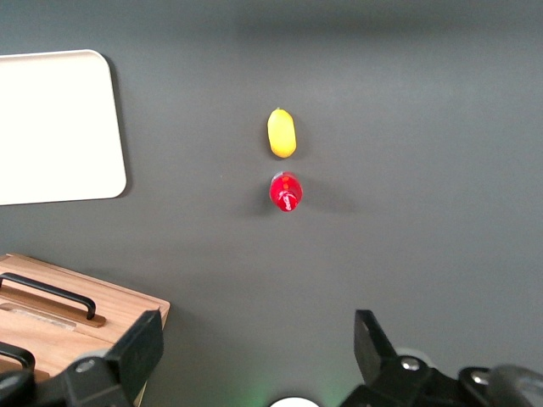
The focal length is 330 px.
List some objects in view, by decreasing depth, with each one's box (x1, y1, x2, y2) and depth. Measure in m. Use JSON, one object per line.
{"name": "white tray", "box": [0, 50, 126, 205], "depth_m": 0.601}
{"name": "yellow mango", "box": [267, 109, 296, 159], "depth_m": 0.560}
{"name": "red bottle", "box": [270, 171, 303, 212], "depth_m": 0.520}
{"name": "wooden drawer box", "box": [0, 254, 170, 381], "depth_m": 0.509}

